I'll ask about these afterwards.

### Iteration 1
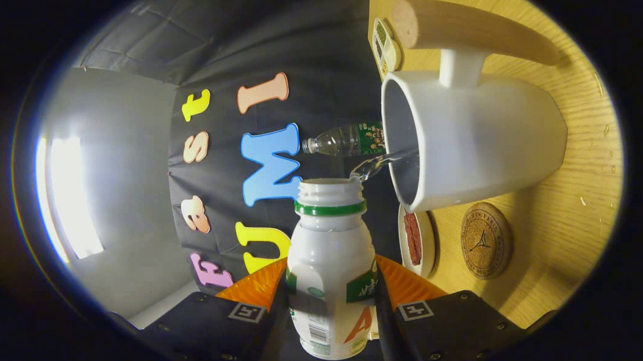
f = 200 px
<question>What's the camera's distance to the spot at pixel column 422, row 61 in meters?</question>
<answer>Around 0.210 meters.</answer>
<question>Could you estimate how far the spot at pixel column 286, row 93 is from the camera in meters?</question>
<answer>Around 0.816 meters.</answer>
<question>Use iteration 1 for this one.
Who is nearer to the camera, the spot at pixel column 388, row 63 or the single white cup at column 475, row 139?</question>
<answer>The single white cup at column 475, row 139.</answer>
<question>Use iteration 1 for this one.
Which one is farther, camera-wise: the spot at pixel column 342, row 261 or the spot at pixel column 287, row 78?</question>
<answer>The spot at pixel column 287, row 78.</answer>

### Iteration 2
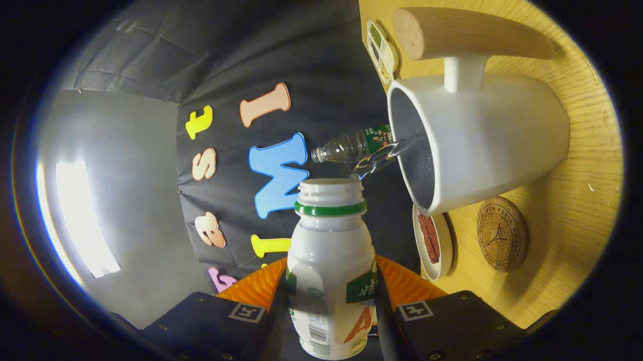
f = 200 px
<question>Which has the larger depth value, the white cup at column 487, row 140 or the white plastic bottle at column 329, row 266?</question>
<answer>The white plastic bottle.</answer>
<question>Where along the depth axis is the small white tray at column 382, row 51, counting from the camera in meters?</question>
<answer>Around 0.328 meters.</answer>
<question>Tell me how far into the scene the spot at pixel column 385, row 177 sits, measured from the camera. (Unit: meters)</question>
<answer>Around 0.696 meters.</answer>
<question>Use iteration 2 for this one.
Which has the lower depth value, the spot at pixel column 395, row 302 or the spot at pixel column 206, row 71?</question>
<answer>The spot at pixel column 395, row 302.</answer>
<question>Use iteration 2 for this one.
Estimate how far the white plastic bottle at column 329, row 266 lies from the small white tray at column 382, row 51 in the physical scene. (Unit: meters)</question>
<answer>Around 0.453 meters.</answer>
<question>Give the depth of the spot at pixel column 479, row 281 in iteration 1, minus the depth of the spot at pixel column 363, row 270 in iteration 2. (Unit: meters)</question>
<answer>0.026 meters.</answer>
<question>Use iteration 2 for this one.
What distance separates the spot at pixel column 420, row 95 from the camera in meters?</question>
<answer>Around 0.058 meters.</answer>
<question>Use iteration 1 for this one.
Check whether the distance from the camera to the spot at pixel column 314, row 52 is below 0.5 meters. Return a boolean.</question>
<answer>False</answer>
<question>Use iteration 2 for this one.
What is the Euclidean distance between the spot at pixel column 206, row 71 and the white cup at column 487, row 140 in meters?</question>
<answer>Around 1.455 meters.</answer>
